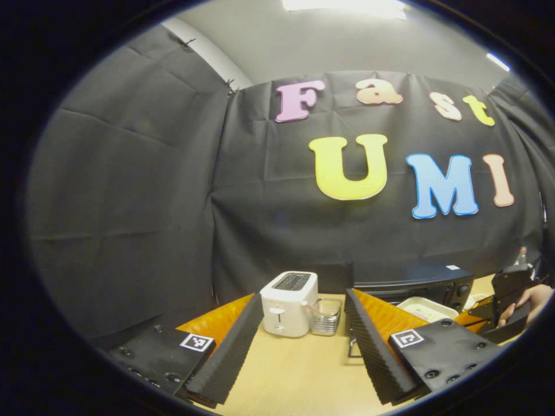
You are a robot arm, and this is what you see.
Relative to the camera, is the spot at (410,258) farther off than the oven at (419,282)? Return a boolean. true
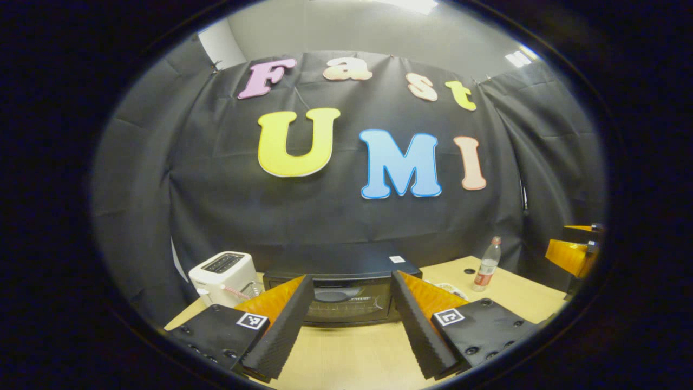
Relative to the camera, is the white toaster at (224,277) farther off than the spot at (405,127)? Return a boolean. false
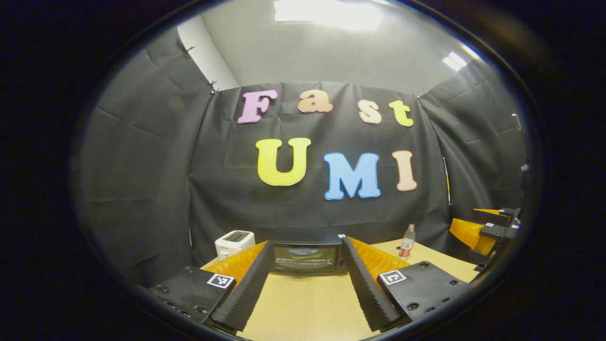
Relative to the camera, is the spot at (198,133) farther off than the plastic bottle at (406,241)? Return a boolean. true
